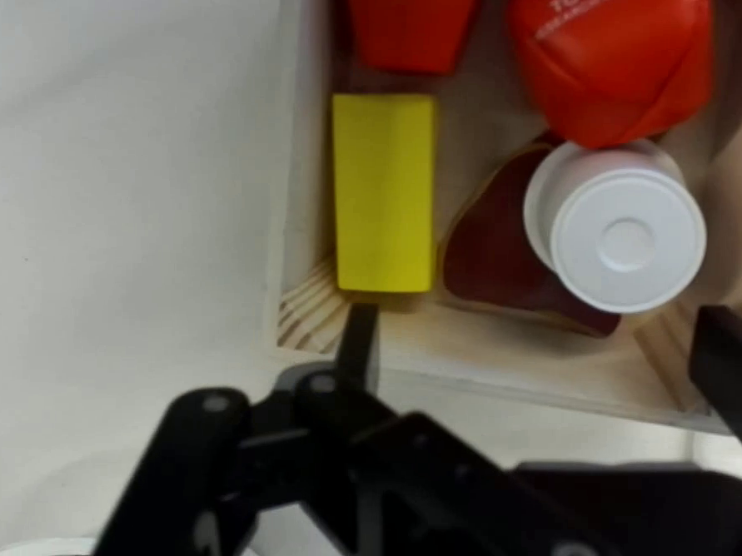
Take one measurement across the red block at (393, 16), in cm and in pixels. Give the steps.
Actual size ~ 3.4 cm
Edge pixels: (347, 16), (475, 16)
Size in the image = 475 - 347 = 128 px
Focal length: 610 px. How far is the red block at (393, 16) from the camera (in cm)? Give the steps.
Distance from the camera = focal length * actual size / size in the image = 610 * 3.4 / 128 = 16.2 cm
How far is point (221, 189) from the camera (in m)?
0.23
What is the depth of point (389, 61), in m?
0.17
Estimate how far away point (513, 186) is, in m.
0.20
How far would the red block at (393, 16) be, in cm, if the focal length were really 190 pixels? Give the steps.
Distance from the camera = focal length * actual size / size in the image = 190 * 3.4 / 128 = 5.0 cm
